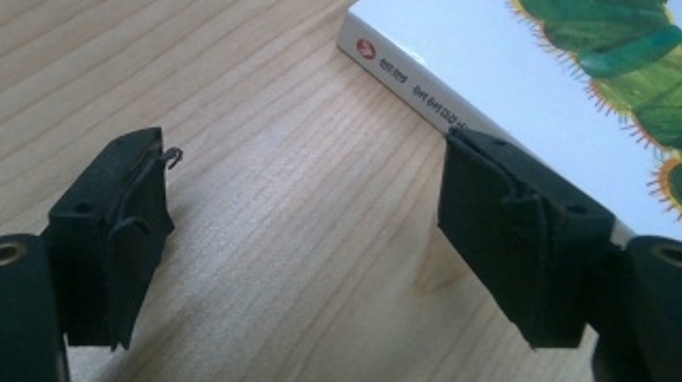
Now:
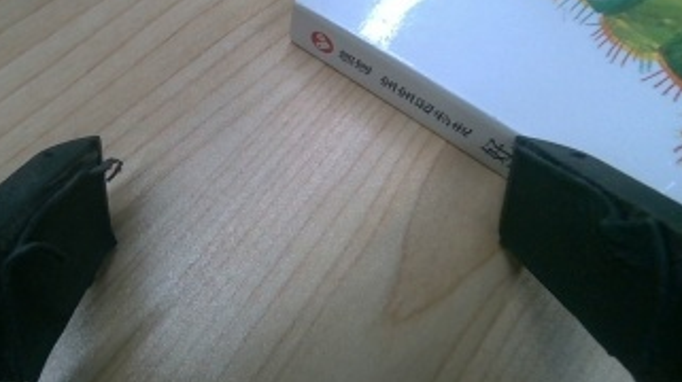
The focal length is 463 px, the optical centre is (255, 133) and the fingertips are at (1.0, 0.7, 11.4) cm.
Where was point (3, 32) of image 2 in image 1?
[73, 19]
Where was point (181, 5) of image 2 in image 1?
[236, 6]
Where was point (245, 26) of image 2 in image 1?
[294, 30]
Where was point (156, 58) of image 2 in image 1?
[214, 52]
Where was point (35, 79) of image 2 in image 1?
[104, 63]
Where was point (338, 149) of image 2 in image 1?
[376, 144]
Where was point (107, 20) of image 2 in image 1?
[169, 14]
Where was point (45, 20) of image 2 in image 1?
[112, 10]
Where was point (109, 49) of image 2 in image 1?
[171, 41]
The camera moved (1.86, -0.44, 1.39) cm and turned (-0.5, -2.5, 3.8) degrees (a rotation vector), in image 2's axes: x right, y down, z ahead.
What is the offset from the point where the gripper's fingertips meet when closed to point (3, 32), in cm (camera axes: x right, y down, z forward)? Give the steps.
Match in image 1: (73, 19)
Lens distortion: small
Without the rotation = (73, 19) rotated by (0.5, 2.5, -3.8) degrees = (88, 28)
Disparity in x = 88 - 3 = 85 px
Pixels from centre = 88 - 255 = -167 px
Depth = (focal length · move right - pixels from centre · move ahead) / disparity = (463 · 1.86 - (-167) · 1.39) / 85 = (861.18 - (-232.13)) / 85 = 1093.31 / 85 = 12.9 cm
Right of the camera = (x - centre x) · depth / focal length = (3 - 255) · 12.9 / 463 = -7.0 cm
Down from the camera = (y - centre y) · depth / focal length = (32 - 133) · 12.9 / 463 = -2.8 cm
From the fingertips = (right, down, depth) - fingertips = (-7.0, -2.8, 12.9) - (1.0, 0.7, 11.4) = (-8.0, -3.5, 1.5) cm
If I closed now, would that point be between the fingertips? no
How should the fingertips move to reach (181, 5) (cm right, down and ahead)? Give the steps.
Match in image 1: (236, 6)
Lens distortion: small
Without the rotation = (236, 6) rotated by (0.5, 2.5, -3.8) degrees = (248, 3)
Disparity in x = 248 - 181 = 67 px
Pixels from centre = 248 - 255 = -7 px
Depth = (focal length · move right - pixels from centre · move ahead) / disparity = (463 · 1.86 - (-7) · 1.39) / 67 = (861.18 - (-9.73)) / 67 = 870.91 / 67 = 13.0 cm
Right of the camera = (x - centre x) · depth / focal length = (181 - 255) · 13.0 / 463 = -2.1 cm
Down from the camera = (y - centre y) · depth / focal length = (5 - 133) · 13.0 / 463 = -3.6 cm
From the fingertips = (right, down, depth) - fingertips = (-2.1, -3.6, 13.0) - (1.0, 0.7, 11.4) = (-3.1, -4.3, 1.6) cm
If I closed now, would that point be between the fingertips? no
